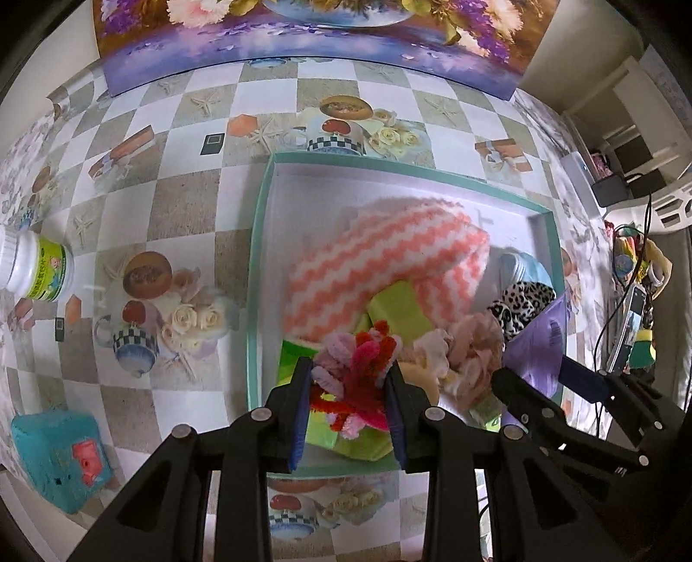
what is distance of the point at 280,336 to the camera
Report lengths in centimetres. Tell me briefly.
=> The z-distance from the camera to the point at 280,336 is 18.5 cm.
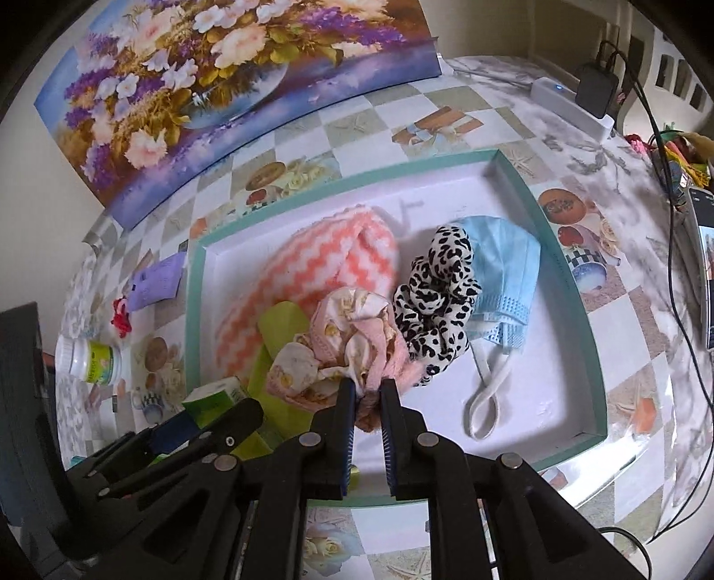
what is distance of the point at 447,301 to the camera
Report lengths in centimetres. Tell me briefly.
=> The z-distance from the camera to the point at 447,301 is 15.0 cm.
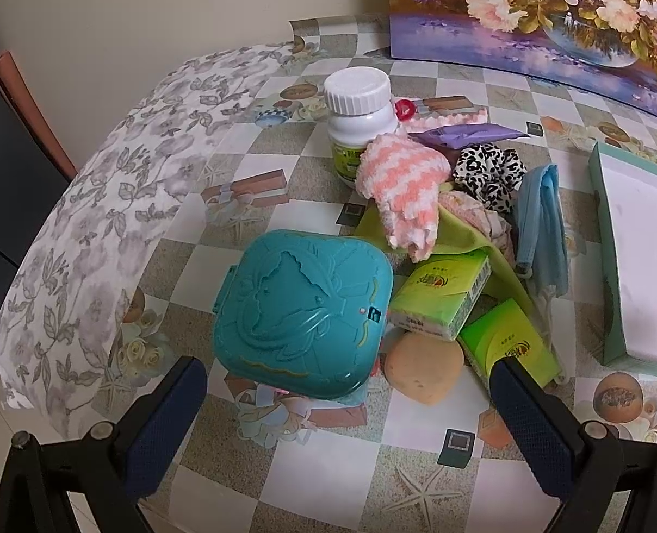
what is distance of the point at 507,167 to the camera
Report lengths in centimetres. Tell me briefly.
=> The z-distance from the camera to the point at 507,167 is 25.5 cm.
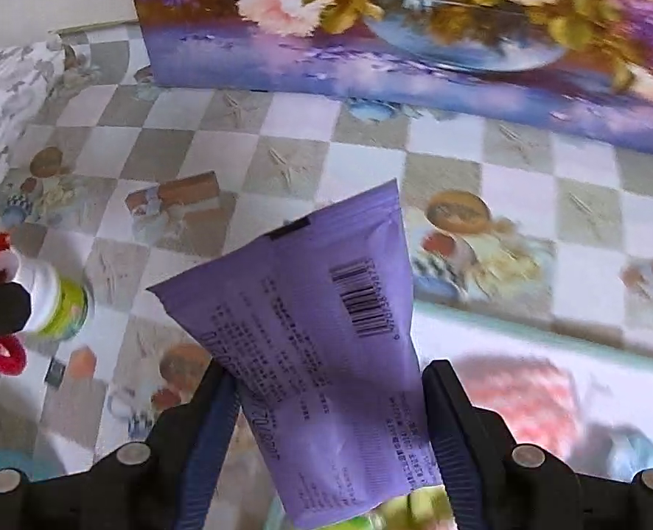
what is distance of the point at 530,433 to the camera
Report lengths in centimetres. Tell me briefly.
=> The z-distance from the camera to the point at 530,433 is 25.1 cm.
